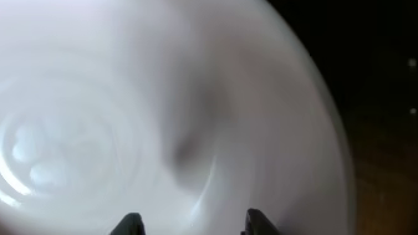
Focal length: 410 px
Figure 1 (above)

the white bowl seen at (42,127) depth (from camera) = 12.0 centimetres
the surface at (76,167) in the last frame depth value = 12.3 centimetres
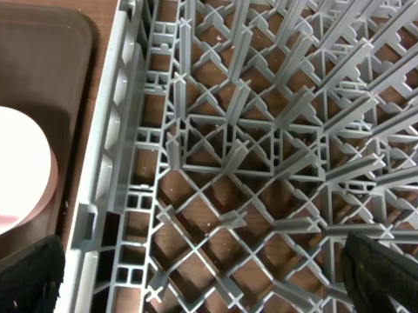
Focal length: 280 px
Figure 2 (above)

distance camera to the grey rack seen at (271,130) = 30.3 centimetres
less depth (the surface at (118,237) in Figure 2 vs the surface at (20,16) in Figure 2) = the surface at (118,237) in Figure 2
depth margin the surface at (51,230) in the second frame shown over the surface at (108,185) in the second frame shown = 4.4 centimetres
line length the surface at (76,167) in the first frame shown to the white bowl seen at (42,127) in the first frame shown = 1.6 centimetres
